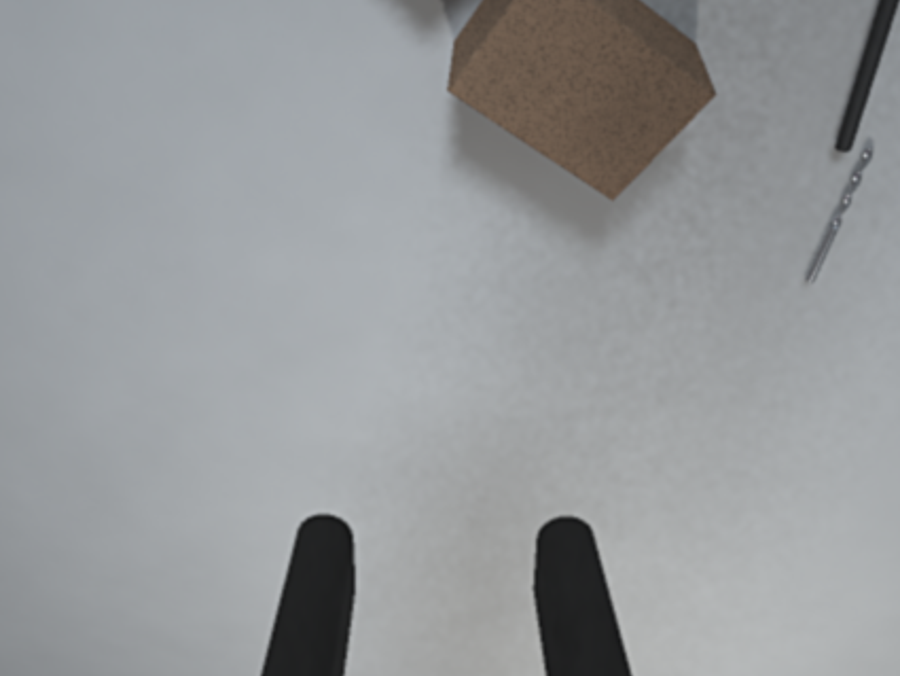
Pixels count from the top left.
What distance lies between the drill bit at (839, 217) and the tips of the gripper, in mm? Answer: 315 mm.
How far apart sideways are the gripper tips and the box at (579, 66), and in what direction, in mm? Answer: Right 46 mm.
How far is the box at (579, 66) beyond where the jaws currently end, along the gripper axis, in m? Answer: 0.208 m.
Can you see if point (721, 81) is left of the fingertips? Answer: No.
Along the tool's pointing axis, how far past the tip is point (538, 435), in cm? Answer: 32.0 cm.
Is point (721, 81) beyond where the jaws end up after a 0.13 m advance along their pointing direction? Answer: Yes.
